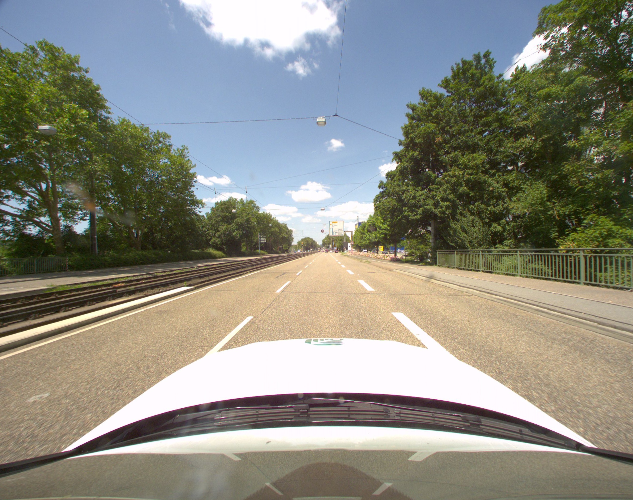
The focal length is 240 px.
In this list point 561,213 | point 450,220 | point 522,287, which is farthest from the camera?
point 450,220

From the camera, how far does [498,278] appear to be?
9.36m

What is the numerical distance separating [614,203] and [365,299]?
14312mm

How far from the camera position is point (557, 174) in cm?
1262

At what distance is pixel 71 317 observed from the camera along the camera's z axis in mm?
4888

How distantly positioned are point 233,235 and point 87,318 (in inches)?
2023

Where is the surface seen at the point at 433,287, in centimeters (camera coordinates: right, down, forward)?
(414, 140, 869)

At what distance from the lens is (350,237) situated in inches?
2199

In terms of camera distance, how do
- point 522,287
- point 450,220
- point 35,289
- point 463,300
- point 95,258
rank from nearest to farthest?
point 463,300 → point 522,287 → point 35,289 → point 450,220 → point 95,258

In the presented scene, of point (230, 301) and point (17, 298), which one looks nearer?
point (230, 301)

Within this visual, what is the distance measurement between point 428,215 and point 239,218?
4671cm

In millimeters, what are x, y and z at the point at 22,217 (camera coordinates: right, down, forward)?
(-23982, -2443, 19046)

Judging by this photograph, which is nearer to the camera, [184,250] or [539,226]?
[539,226]

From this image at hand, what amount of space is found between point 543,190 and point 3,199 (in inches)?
1446

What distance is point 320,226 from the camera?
55.9 m

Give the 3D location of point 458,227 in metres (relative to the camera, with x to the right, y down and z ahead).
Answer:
(8.53, -1.31, 14.75)

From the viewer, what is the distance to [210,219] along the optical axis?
54.7 meters

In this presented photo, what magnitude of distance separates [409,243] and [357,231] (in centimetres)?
1390

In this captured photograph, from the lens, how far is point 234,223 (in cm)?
5545

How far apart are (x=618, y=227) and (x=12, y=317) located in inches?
766

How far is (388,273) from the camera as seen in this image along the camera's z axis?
1392cm

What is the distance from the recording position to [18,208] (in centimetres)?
2104

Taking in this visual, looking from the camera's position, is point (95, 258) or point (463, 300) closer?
point (463, 300)
